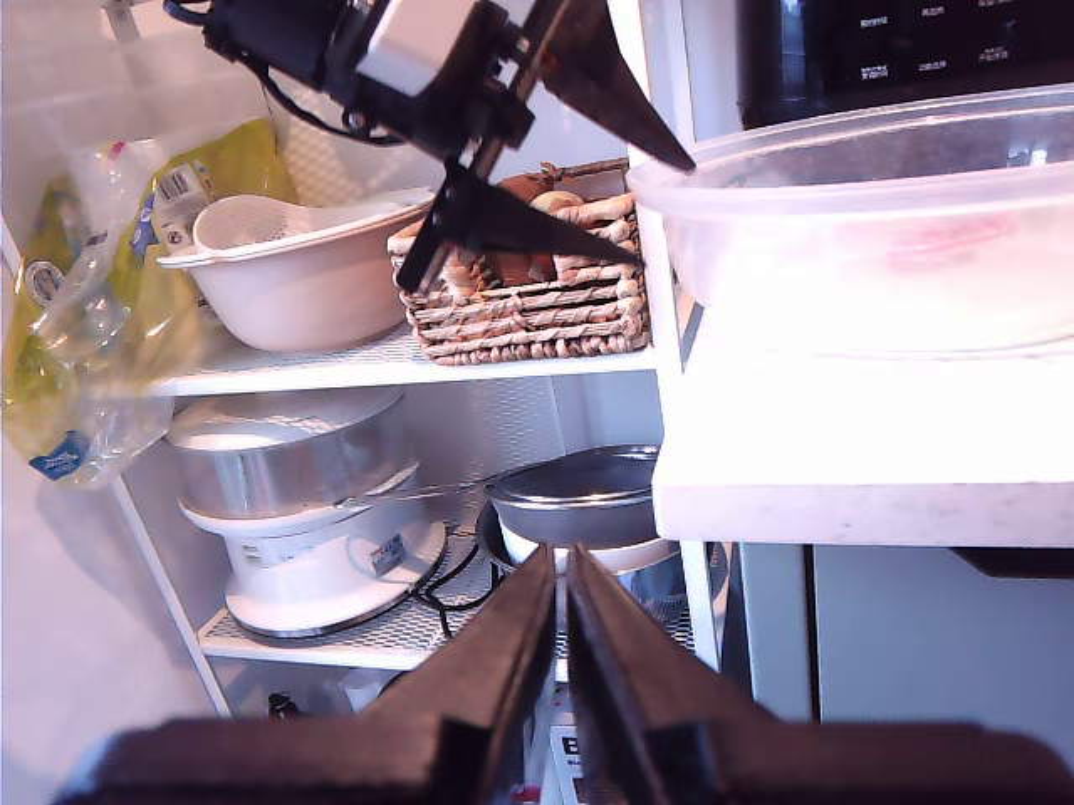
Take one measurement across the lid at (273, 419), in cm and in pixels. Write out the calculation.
True size ≈ 22.9 cm
Edge pixels: (169, 428), (383, 410)
Size in the image = √((383 - 169)² + (428 - 410)²) = 215 px
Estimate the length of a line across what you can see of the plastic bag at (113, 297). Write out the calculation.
True size ≈ 36.1 cm
Edge pixels: (24, 455), (199, 146)
Size in the image = √((199 - 24)² + (455 - 146)²) = 355 px
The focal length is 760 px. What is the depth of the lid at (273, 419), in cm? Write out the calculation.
Depth = focal length · true size / size in the image = 760 · 22.9 / 215 = 80.9 cm
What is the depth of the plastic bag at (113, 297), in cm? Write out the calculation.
Depth = focal length · true size / size in the image = 760 · 36.1 / 355 = 77.3 cm
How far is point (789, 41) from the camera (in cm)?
49.3
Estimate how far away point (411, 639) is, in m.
0.838
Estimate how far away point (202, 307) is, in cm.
83.2
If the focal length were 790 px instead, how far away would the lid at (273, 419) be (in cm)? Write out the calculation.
Depth = focal length · true size / size in the image = 790 · 22.9 / 215 = 84.1 cm
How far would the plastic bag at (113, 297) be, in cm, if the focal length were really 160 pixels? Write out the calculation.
Depth = focal length · true size / size in the image = 160 · 36.1 / 355 = 16.3 cm
